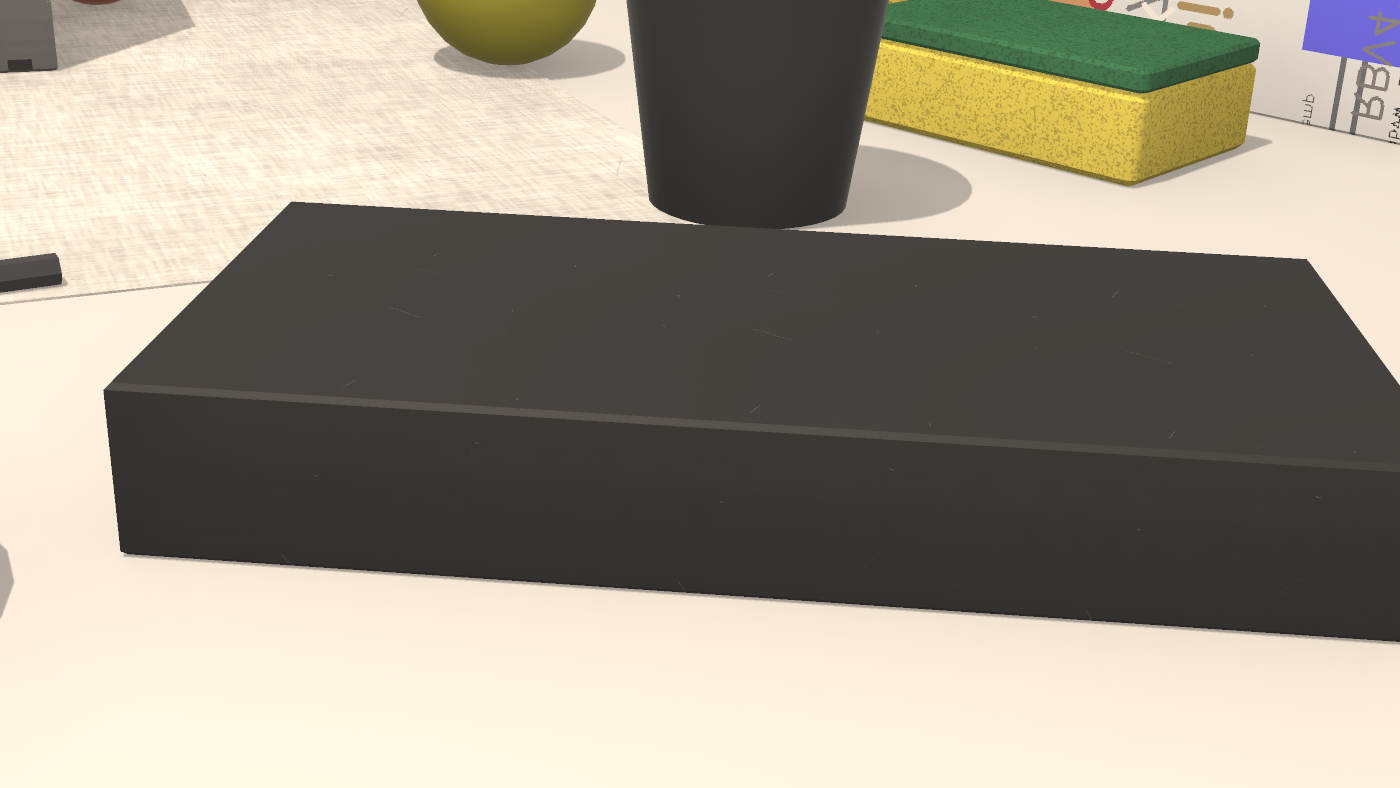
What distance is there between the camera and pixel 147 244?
377mm

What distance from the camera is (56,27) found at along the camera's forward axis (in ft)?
1.869

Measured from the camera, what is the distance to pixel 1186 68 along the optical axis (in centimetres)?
44.4

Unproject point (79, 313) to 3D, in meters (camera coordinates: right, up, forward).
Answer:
(-0.119, 0.015, 0.340)

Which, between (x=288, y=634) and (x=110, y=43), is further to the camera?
(x=110, y=43)

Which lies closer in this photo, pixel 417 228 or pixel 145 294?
pixel 417 228

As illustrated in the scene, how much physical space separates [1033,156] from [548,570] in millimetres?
252

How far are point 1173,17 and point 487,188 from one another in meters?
0.227

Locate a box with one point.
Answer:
(774,420)

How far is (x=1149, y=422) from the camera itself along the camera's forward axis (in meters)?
0.243

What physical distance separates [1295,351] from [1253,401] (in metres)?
0.023

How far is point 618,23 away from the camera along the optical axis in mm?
608

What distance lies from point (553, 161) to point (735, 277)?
165mm

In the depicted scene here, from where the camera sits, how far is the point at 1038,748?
0.217 m

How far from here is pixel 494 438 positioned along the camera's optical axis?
24.1 cm

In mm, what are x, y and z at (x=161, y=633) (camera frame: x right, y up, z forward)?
(-71, -32, 234)

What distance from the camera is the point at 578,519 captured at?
24.5cm

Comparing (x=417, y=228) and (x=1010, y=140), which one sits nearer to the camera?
(x=417, y=228)
